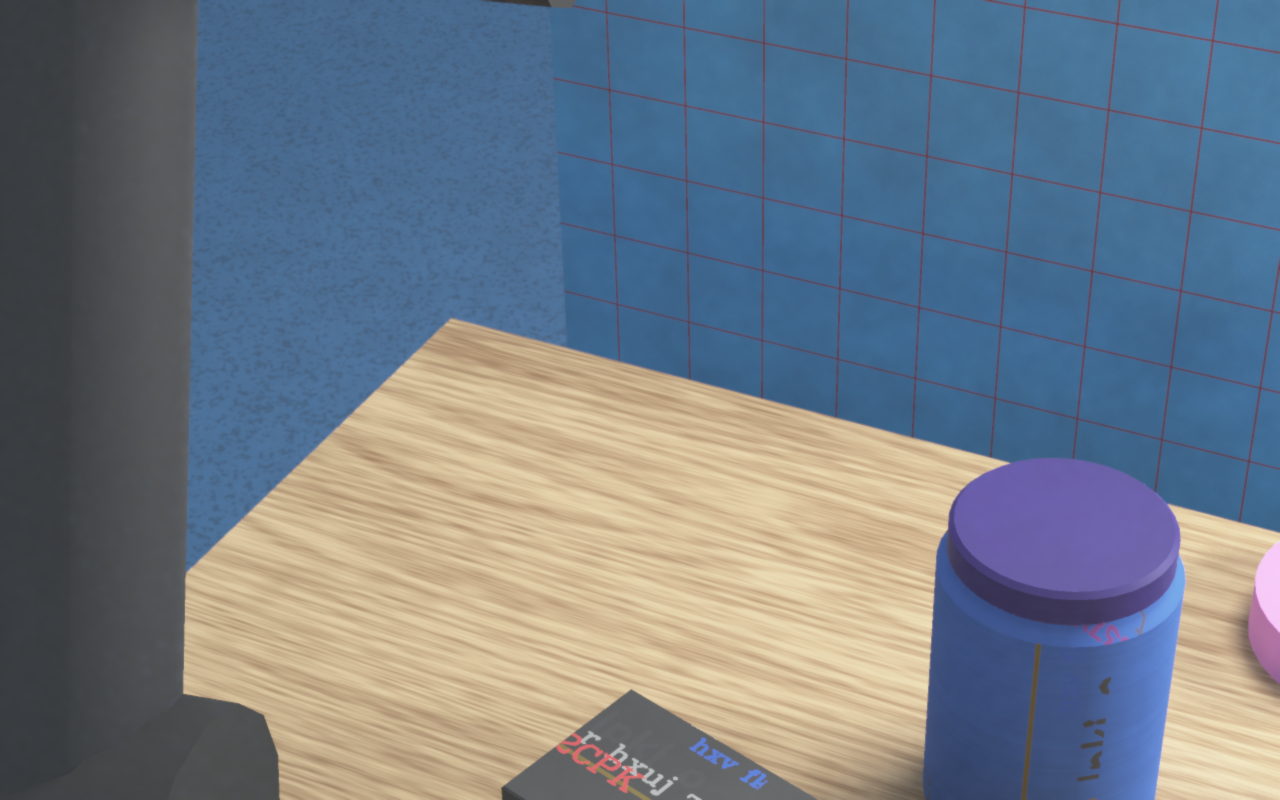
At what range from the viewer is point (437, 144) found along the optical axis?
116.62 inches

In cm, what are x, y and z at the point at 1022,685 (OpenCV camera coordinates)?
(13.4, 10.0, 80.2)

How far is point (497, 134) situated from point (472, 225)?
9.20 inches

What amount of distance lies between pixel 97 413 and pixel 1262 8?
63.6cm

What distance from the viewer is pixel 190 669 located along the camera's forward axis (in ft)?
3.16

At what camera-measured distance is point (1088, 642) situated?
2.584 ft

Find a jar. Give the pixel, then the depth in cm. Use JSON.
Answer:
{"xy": [1052, 636], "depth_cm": 78.9}

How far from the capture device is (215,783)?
0.65 m

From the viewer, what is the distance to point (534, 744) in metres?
0.92

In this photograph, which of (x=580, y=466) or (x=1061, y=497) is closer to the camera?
(x=1061, y=497)

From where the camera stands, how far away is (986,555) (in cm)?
79.8

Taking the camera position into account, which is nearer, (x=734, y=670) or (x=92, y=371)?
(x=92, y=371)

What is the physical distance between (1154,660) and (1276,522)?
409 millimetres

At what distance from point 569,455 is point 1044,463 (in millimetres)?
302

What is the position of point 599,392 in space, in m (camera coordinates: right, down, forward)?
(-0.020, -0.004, 1.125)

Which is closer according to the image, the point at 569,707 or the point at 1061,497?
the point at 1061,497

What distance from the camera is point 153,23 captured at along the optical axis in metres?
0.59

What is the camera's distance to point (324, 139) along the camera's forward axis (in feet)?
9.78
